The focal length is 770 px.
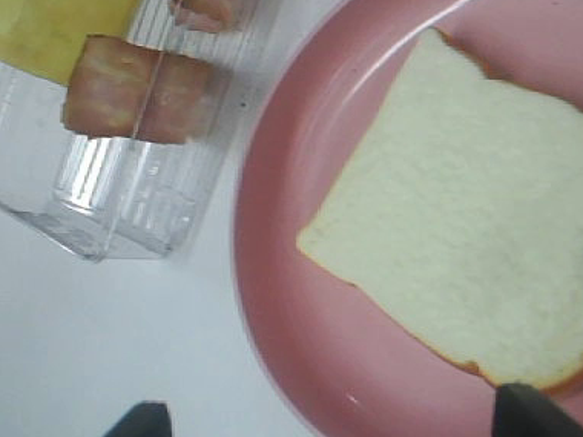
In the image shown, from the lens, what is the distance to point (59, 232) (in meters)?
0.405

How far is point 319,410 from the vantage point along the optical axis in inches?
11.92

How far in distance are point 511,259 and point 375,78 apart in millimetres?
110

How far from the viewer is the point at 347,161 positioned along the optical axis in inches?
12.58

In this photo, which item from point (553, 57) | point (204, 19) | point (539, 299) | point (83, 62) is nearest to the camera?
point (539, 299)

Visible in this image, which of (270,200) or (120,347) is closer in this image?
(270,200)

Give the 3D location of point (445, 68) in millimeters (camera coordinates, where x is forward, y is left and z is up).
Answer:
(298, -60, 58)

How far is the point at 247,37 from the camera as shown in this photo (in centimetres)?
40.2

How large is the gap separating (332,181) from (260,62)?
0.093 m

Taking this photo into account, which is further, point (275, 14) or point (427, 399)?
point (275, 14)

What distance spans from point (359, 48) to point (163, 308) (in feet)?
0.566

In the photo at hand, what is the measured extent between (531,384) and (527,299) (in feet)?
0.093

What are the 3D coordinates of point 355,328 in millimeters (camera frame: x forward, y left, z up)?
(322, -27, -47)

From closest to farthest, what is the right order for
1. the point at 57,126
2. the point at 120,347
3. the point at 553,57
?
the point at 553,57 → the point at 120,347 → the point at 57,126

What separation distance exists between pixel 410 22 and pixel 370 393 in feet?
0.508

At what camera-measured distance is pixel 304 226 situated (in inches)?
13.32

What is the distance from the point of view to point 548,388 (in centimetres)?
25.3

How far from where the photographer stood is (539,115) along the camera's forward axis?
0.270m

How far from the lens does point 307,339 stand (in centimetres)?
32.5

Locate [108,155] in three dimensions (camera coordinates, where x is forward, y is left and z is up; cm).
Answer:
(45.8, 10.8, 3.7)

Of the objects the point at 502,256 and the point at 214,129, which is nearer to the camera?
the point at 502,256

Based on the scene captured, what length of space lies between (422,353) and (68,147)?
27.9 centimetres

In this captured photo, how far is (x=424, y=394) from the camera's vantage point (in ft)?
0.977
